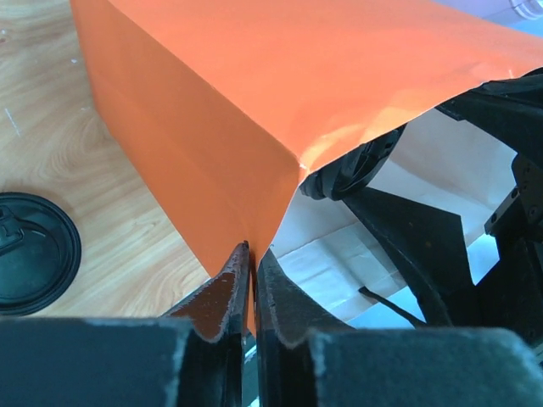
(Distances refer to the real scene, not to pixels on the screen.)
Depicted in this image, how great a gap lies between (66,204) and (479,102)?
30.3 centimetres

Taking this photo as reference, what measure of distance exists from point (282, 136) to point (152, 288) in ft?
0.936

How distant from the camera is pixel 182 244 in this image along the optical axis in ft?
1.182

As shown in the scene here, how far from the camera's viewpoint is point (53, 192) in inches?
11.74

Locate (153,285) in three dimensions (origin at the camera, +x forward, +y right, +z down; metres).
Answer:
(0.347, -0.113, 0.079)

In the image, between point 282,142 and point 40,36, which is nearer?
point 282,142

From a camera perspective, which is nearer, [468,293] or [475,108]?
[475,108]

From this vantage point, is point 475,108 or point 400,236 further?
point 400,236

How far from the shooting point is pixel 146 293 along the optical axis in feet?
1.125

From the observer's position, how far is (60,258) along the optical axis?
282 millimetres

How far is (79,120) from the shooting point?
306mm

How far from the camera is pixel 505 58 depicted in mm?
162

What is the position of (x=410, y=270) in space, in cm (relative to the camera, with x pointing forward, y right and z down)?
(20.2, 7.5, 3.6)

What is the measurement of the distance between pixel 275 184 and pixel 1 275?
25.4cm

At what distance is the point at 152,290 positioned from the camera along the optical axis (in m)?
0.346

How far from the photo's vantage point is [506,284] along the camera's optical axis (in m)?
0.171

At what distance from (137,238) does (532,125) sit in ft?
0.996
